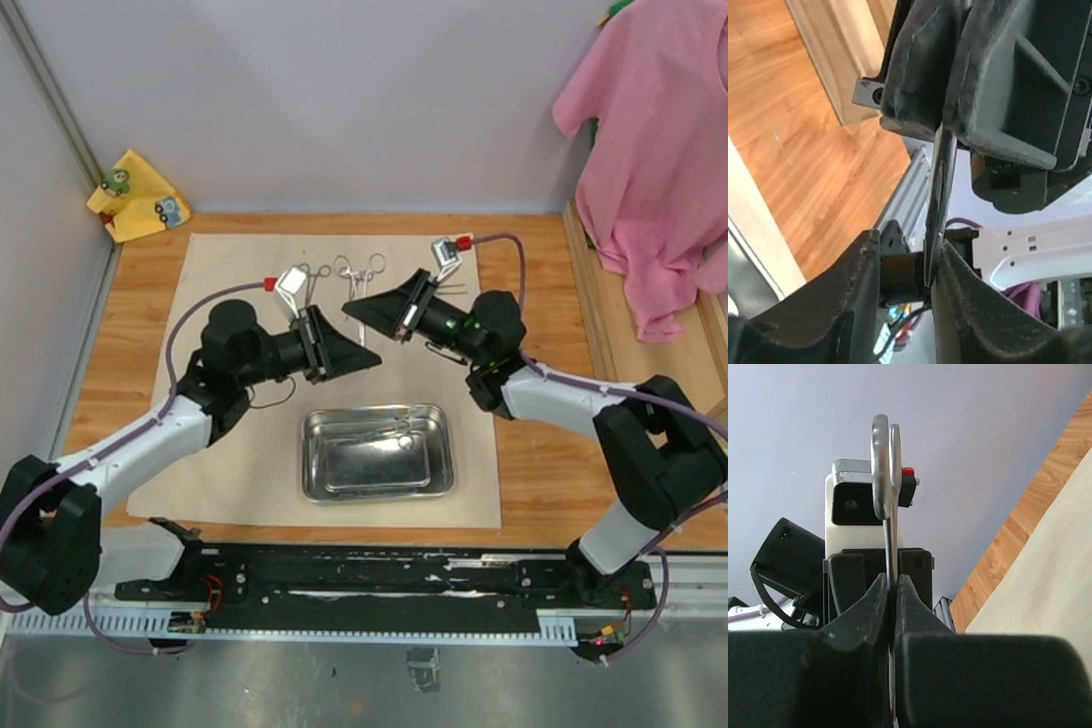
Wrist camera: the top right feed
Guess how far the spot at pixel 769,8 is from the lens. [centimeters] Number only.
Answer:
49.5
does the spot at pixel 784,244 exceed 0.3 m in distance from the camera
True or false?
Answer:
True
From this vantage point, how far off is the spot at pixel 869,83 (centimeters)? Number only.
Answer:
15.8
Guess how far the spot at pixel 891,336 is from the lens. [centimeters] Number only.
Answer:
59.4
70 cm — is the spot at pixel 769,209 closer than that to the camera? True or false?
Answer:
True
